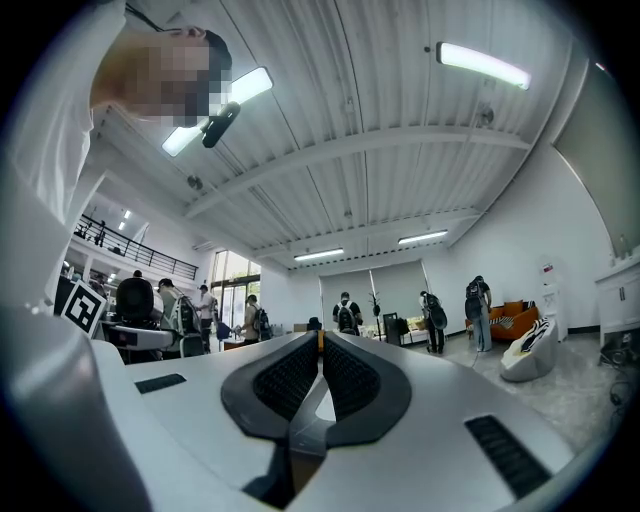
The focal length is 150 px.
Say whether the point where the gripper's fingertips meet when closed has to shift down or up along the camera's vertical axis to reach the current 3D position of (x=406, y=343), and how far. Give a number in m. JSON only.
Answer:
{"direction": "down", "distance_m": 2.399}

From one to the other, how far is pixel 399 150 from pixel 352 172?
0.666 meters

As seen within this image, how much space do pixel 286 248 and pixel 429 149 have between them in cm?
319.1

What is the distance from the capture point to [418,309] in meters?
3.983

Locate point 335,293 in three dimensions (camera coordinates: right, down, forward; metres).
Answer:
(0.470, 1.205, 4.822)

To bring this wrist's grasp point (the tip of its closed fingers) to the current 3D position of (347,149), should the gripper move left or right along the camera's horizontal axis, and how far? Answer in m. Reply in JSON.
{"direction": "right", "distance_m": 0.276}

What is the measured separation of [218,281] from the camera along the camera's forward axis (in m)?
6.313

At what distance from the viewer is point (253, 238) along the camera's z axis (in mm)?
3213

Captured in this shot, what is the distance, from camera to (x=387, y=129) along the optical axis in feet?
4.079

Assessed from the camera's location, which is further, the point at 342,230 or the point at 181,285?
the point at 181,285

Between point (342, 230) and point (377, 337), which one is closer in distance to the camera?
point (342, 230)

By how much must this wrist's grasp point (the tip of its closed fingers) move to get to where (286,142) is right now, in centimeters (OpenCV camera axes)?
(-37.2, -130.6, 129.3)

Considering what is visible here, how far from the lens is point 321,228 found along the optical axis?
121.73 inches

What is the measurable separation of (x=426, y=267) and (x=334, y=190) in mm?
3950

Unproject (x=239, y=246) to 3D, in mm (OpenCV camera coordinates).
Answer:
(-1856, -232, 3179)

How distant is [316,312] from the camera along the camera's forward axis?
183.07 inches

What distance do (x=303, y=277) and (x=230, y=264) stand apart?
12.422 ft

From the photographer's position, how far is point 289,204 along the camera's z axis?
2348mm

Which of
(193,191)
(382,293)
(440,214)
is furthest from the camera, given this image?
(382,293)

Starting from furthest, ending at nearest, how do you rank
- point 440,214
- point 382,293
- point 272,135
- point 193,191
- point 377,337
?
point 382,293
point 377,337
point 440,214
point 193,191
point 272,135

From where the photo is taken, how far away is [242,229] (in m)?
2.856

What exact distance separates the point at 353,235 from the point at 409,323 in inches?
127.87

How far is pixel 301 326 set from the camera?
4.405 m

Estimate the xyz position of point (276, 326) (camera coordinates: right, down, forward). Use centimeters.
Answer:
(-144.7, 226.9, 453.0)

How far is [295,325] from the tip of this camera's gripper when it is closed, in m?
4.929

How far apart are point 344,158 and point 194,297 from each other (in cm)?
883.9

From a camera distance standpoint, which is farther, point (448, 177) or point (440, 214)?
point (440, 214)
